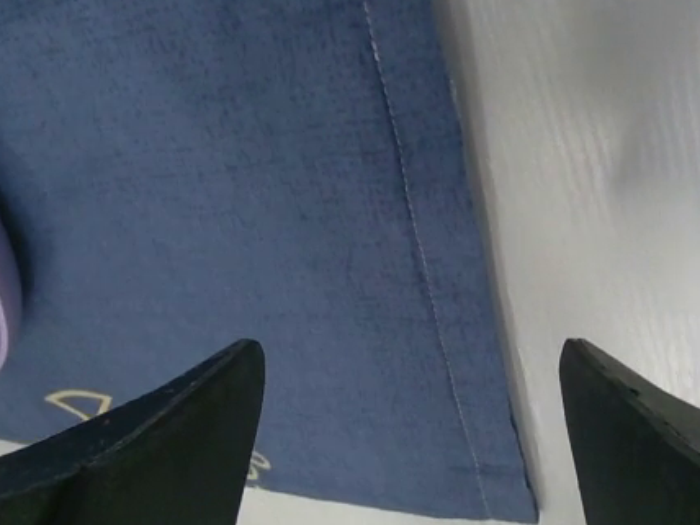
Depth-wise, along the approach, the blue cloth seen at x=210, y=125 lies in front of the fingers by 8.0 centimeters.
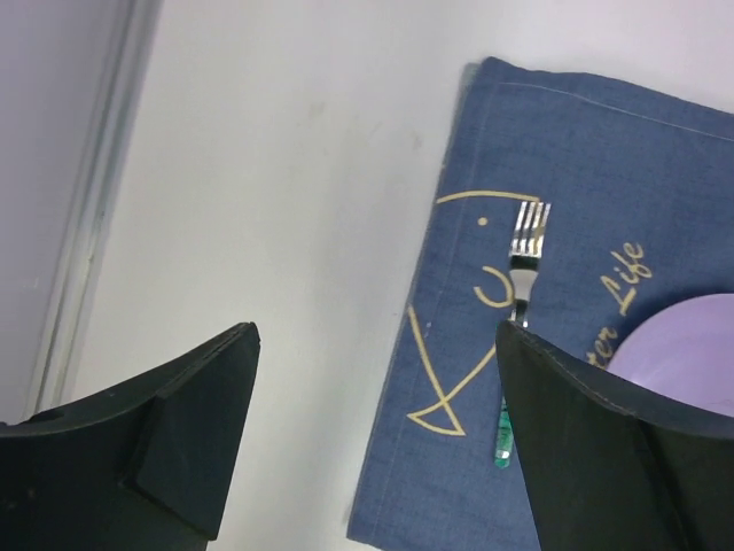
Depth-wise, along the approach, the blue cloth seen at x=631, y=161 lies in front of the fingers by 22.0 centimeters.
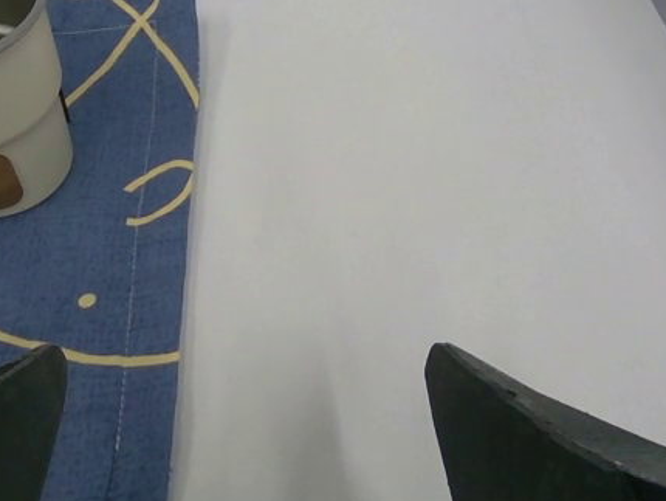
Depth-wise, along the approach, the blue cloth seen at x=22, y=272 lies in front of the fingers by 7.3 centimeters.
